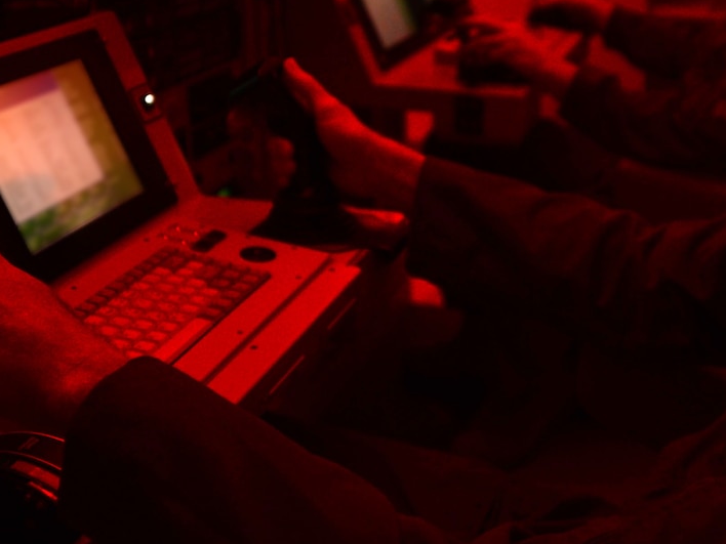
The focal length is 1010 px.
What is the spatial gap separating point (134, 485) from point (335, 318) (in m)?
0.46

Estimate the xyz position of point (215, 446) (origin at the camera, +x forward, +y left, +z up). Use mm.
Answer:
(739, 102, -121)

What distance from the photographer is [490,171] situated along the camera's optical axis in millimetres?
2326

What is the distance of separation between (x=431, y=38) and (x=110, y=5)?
1143 mm

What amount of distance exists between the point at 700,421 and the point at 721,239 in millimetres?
267

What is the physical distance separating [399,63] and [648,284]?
122 cm

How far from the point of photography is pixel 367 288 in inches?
52.1

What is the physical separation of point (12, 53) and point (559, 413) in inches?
39.7

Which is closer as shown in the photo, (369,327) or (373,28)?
(369,327)

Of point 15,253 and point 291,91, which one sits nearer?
point 15,253

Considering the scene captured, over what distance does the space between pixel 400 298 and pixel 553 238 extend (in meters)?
0.62

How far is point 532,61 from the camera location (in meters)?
2.19

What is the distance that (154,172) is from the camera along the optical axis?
4.39ft

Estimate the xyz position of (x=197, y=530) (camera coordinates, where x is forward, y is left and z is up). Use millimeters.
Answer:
(730, 113, -177)

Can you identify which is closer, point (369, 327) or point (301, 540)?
point (301, 540)

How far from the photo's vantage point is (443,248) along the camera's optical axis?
1.28 m

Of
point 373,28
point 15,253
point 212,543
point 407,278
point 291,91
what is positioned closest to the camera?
point 212,543

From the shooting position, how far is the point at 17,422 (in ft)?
2.61

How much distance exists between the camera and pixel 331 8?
2.13 meters

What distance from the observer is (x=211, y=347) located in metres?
1.03

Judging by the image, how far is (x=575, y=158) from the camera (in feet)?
7.81

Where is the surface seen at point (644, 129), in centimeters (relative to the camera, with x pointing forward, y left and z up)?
(213, -61, 31)

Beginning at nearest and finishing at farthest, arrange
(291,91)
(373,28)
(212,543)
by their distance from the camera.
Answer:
1. (212,543)
2. (291,91)
3. (373,28)
